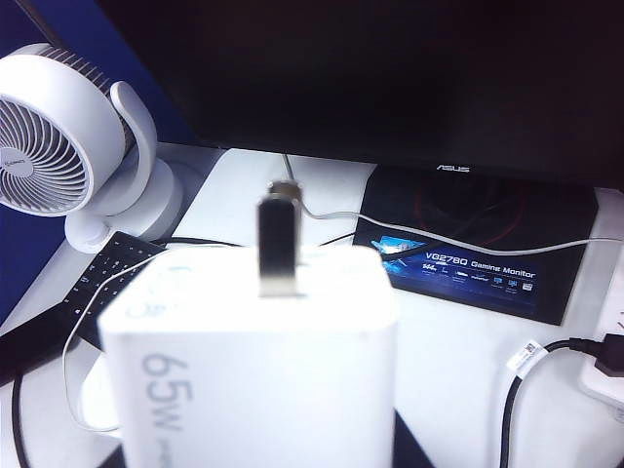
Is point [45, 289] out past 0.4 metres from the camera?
Yes.
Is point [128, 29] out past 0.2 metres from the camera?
Yes.
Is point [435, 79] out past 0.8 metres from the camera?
No.
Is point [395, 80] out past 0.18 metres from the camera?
Yes.
